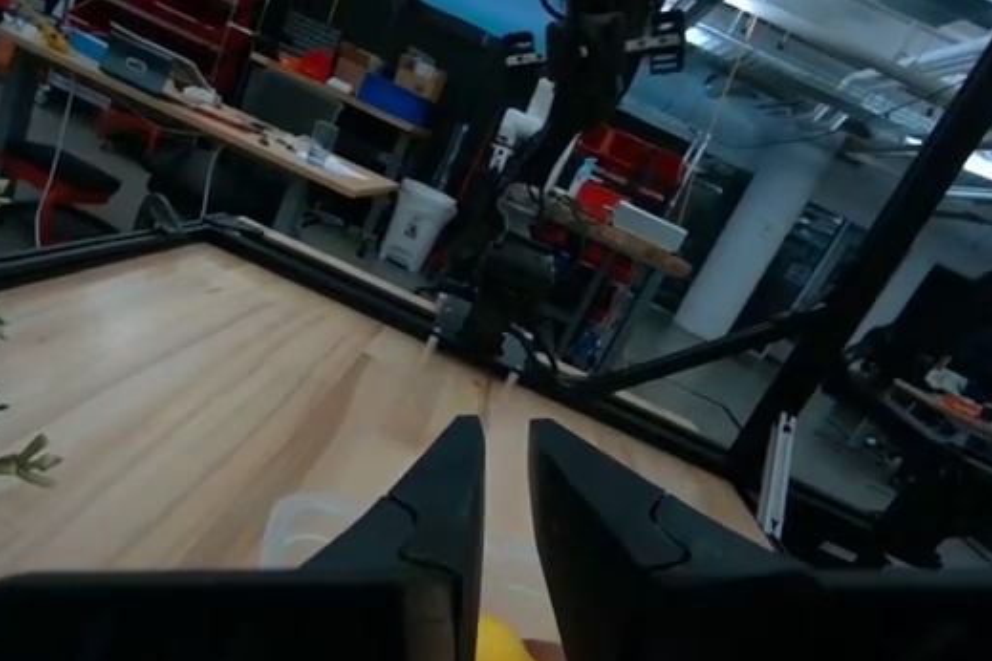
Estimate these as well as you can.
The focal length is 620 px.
<question>Where along the depth axis is the yellow lemon at x=509, y=648, counting from the camera?
A: 28.7 centimeters B: 18.5 centimeters C: 11.9 centimeters</question>
<answer>A: 28.7 centimeters</answer>
<question>What move in the plane at right angles to the fingers makes the tool tip face the yellow lemon at x=509, y=648 head-on?
A: 1.7 centimeters right; 17.5 centimeters down B: 1.7 centimeters right; 17.5 centimeters up</question>
<answer>A: 1.7 centimeters right; 17.5 centimeters down</answer>
